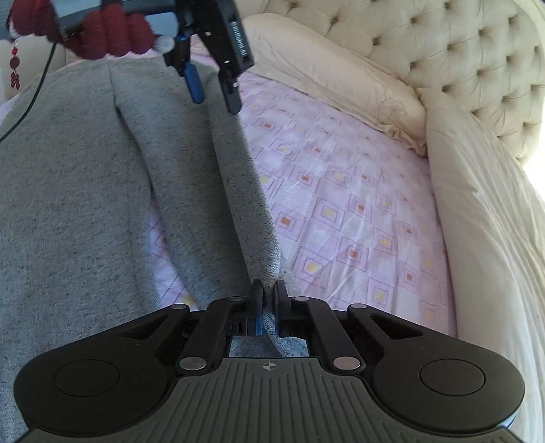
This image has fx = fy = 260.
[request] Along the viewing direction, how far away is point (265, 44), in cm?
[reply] It's about 53.7 cm away.
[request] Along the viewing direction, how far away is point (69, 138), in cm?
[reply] It's about 23.3 cm away.
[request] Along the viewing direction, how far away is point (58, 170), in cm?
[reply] It's about 20.5 cm away.
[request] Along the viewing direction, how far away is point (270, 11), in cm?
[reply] It's about 77.1 cm away.
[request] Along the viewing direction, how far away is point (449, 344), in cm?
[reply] It's about 5.8 cm away.
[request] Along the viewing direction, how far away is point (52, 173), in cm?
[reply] It's about 20.0 cm away.
